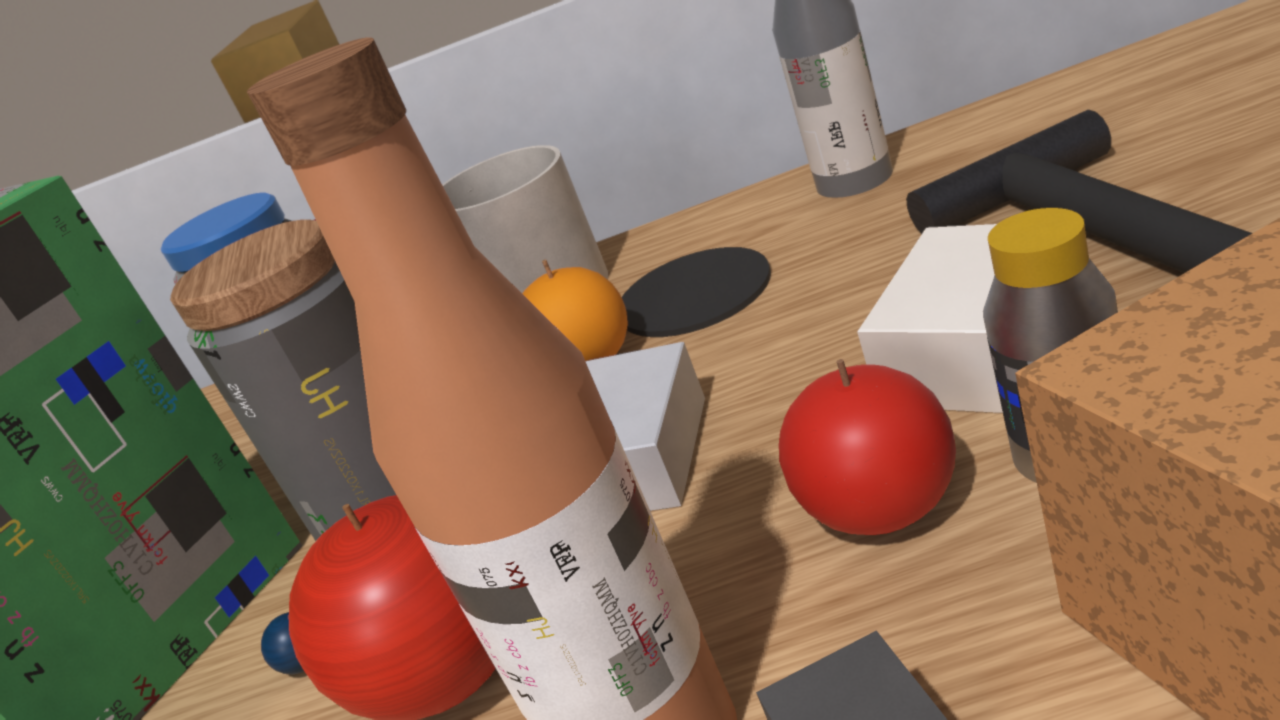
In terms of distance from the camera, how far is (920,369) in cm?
42.8

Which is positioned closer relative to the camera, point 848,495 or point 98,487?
point 848,495

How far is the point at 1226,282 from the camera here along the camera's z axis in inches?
11.24

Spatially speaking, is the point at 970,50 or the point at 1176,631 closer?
the point at 1176,631

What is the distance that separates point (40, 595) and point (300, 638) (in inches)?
5.07

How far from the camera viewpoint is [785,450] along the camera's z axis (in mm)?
375

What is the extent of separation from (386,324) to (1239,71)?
56.7cm

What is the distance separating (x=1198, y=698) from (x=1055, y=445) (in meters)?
0.077

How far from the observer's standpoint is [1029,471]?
0.380 metres

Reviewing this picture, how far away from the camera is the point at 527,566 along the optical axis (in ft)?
0.870

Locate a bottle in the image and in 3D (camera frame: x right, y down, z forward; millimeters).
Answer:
(489,421), at (-36, 15, 249)

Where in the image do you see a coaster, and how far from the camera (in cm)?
(695, 291), 59.6 cm

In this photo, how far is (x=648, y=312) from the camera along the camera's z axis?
1.947 feet

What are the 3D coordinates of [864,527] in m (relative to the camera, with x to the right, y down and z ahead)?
(0.078, 0.058, 0.365)

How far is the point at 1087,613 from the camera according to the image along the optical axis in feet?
1.028

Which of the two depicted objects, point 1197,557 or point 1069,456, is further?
point 1069,456

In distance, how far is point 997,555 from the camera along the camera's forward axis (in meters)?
0.358

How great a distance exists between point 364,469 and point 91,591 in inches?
4.64

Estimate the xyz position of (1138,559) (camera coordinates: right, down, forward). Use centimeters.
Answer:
(13.0, 5.2, 27.4)
